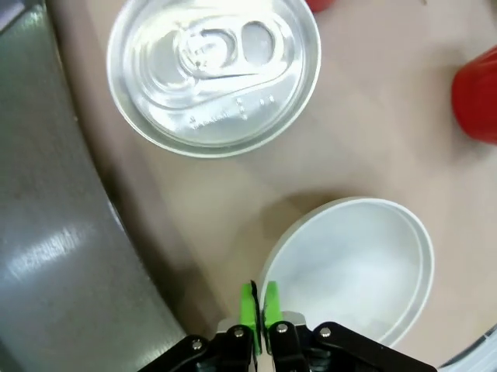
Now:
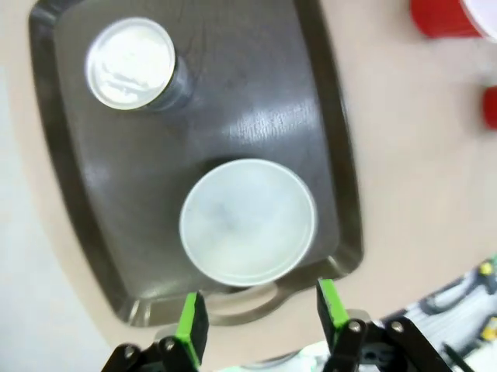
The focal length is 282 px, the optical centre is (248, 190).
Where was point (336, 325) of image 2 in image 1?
on the gripper
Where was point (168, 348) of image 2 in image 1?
on the gripper
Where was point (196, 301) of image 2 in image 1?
on the gripper
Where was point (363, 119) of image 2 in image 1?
[184, 202]
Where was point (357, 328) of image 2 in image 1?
on the gripper
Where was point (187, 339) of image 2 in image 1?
on the gripper
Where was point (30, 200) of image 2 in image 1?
out of view
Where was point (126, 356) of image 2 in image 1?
on the gripper
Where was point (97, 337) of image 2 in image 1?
out of view
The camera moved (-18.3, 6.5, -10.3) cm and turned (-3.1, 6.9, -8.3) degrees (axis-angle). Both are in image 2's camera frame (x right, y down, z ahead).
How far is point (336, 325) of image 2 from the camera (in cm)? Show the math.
Same point in image 1: it moves with the camera, so can't triangulate
Depth ≈ 10.3 cm
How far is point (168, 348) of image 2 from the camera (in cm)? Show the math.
Same point in image 1: it moves with the camera, so can't triangulate
Depth ≈ 9.9 cm
